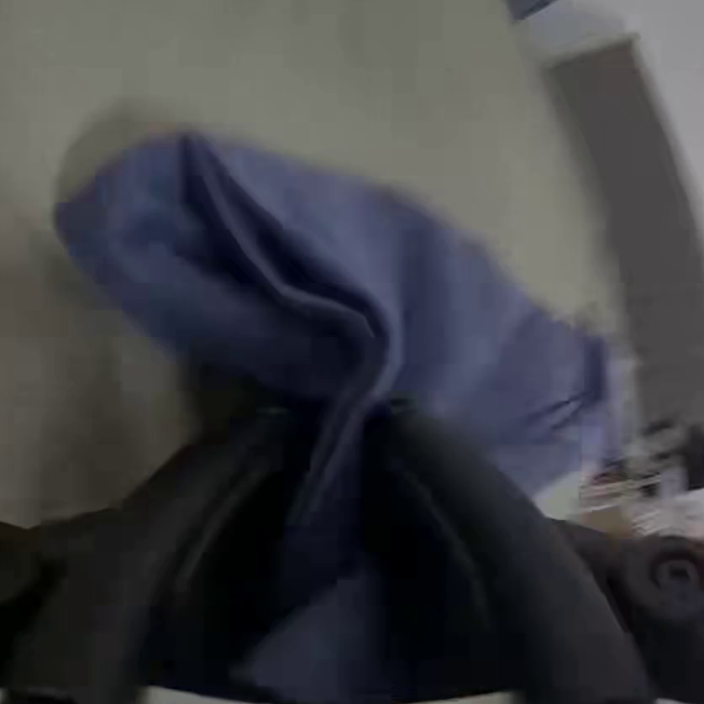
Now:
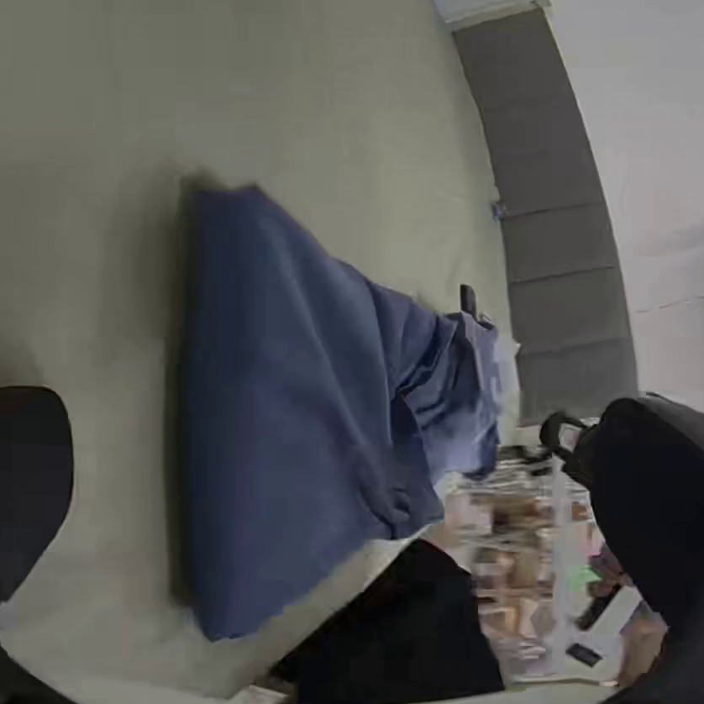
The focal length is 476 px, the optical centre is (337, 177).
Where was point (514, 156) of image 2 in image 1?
[618, 185]
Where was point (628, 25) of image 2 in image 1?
out of view
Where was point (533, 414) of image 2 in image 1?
[640, 430]
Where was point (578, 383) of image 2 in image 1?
[683, 398]
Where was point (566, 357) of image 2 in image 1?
[672, 374]
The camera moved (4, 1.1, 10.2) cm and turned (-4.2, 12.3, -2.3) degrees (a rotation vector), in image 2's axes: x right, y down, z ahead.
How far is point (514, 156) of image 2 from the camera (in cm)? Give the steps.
Same point in image 1: (618, 185)
Lens distortion: too large to triangulate
Depth ~ 113.9 cm
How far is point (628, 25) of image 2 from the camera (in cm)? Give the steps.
Same point in image 1: out of view, so can't triangulate
Depth ~ 146.4 cm
